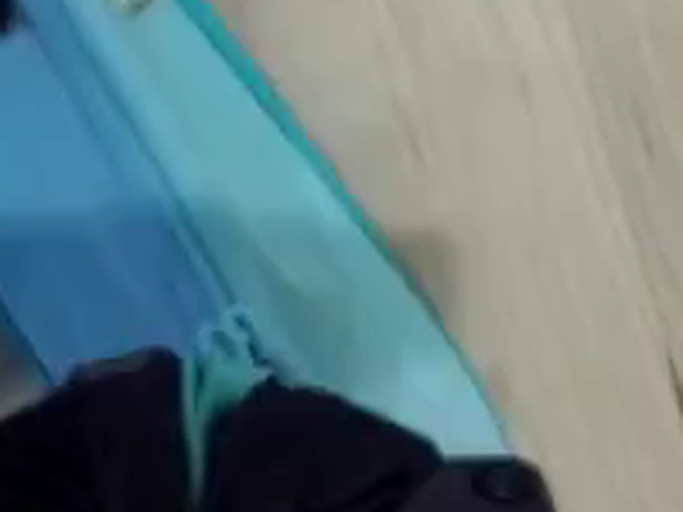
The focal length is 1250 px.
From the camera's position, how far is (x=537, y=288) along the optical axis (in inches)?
13.26

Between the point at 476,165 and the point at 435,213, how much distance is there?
16 millimetres

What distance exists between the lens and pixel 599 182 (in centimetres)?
34.0

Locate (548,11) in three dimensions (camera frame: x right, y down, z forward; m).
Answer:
(0.052, -0.063, 0.335)

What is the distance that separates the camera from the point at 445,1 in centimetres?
32.8

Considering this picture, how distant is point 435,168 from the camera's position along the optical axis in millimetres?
329

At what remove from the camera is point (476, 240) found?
0.332 metres

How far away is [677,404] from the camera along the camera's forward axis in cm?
34.8

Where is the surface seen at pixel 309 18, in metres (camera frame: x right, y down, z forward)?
(-0.009, -0.060, 0.318)

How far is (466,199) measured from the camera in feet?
1.086

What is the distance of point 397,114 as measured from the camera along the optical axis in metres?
0.325

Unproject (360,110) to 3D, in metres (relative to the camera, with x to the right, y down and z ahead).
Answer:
(0.004, -0.037, 0.323)

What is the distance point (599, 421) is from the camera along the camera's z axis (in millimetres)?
342
